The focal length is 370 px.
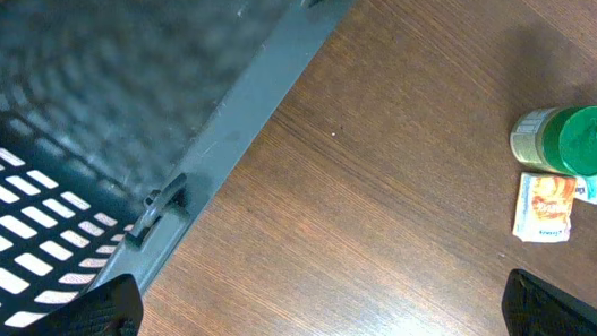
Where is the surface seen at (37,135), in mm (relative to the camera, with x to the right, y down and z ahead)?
(-254, -32, 377)

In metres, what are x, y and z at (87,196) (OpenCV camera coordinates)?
(-0.206, 0.028, 0.376)

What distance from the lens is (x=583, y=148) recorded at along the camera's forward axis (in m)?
0.320

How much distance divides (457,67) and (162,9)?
312mm

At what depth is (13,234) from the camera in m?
0.281

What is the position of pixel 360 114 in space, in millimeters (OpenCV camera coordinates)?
(69, -59, 402)

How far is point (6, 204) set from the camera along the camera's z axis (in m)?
0.302

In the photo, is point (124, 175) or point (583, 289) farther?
point (583, 289)

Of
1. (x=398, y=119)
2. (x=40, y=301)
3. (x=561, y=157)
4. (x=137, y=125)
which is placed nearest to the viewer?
(x=40, y=301)

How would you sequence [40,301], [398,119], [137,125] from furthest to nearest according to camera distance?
[398,119] → [137,125] → [40,301]

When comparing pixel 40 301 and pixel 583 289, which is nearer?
pixel 40 301

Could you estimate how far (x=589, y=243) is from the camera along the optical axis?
41.6 cm

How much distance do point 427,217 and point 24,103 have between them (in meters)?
0.433

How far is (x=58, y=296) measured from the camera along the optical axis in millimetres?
255

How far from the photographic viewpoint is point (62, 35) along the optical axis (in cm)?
36.6

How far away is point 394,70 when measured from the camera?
39.6 centimetres

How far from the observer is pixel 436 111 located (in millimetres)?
401

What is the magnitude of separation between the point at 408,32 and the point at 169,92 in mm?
259

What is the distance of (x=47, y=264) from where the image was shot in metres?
0.275

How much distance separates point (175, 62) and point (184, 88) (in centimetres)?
2.6

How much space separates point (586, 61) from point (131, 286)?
498mm

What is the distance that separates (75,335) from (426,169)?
1.262ft
